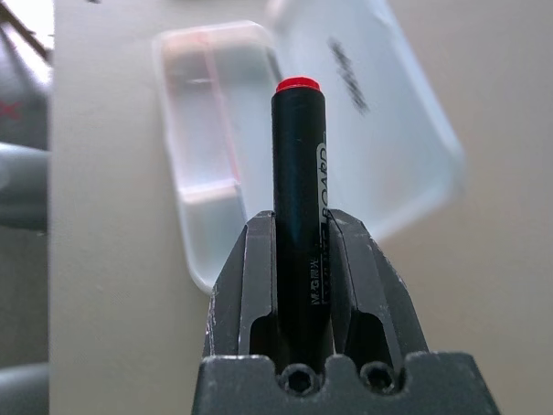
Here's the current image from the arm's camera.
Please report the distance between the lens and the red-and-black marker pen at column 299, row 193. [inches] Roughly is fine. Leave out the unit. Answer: 4
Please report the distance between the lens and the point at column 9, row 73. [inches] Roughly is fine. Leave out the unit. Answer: 43
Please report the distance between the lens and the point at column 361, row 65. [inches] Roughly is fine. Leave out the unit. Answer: 8
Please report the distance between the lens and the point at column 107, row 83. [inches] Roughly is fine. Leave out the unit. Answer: 11
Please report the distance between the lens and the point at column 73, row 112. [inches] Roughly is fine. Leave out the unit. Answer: 10
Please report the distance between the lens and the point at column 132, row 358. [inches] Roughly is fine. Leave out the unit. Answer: 8
